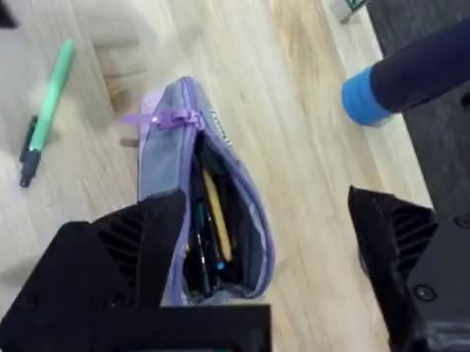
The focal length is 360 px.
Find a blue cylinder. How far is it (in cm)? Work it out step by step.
Position in the image: (433, 65)
Edge pixels: (415, 43), (440, 94)
Span in pixels = √((440 − 415)² + (94 − 43)²) = 57 px
Physical span ≈ 6.4 cm
Depth = focal length × physical span / span in pixels = 360 × 6.4 / 57 = 40.4 cm
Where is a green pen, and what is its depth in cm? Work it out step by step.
Position in the image: (39, 128)
Edge pixels: (20, 186), (68, 40)
Span in pixels = √((68 − 20)² + (186 − 40)²) = 154 px
Physical span ≈ 14.6 cm
Depth = focal length × physical span / span in pixels = 360 × 14.6 / 154 = 34.1 cm
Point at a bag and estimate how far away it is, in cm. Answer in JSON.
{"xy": [187, 156], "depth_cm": 28.5}
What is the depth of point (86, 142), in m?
0.34
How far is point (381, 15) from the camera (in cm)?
185.9
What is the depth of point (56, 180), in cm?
32.5
